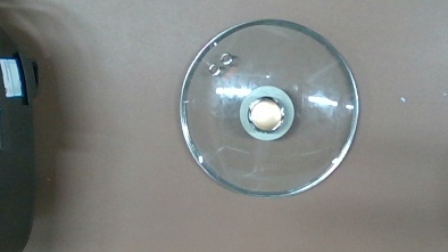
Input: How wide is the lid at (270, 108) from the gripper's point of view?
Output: Looks like 24.0 cm.
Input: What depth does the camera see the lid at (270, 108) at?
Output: Estimated at 54.6 cm.
